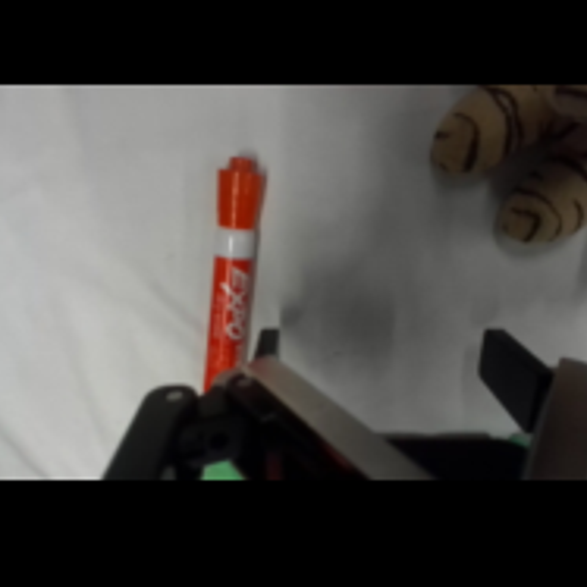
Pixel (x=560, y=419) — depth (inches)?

3.3

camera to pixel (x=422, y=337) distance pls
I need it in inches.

6.7

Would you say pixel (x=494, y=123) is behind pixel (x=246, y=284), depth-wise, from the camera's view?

No

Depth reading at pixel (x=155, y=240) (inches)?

6.7

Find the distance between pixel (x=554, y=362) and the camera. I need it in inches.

6.6

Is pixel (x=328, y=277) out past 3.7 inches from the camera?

Yes

